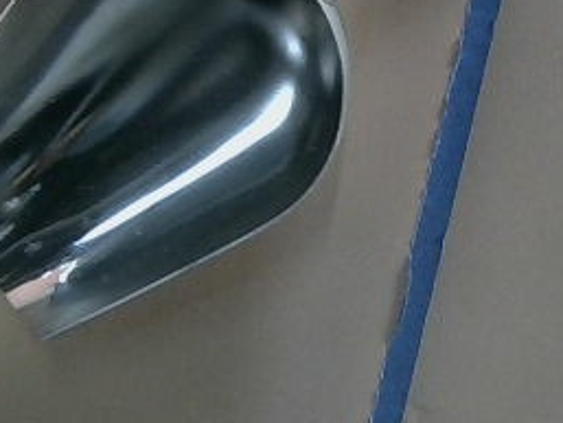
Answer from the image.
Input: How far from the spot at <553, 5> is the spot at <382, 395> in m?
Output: 0.14 metres
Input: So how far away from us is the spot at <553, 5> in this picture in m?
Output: 0.31 metres
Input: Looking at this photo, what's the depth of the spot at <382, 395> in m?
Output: 0.34 metres
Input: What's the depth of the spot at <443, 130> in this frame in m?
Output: 0.32 metres
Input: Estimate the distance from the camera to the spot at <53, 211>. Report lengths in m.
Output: 0.32 metres
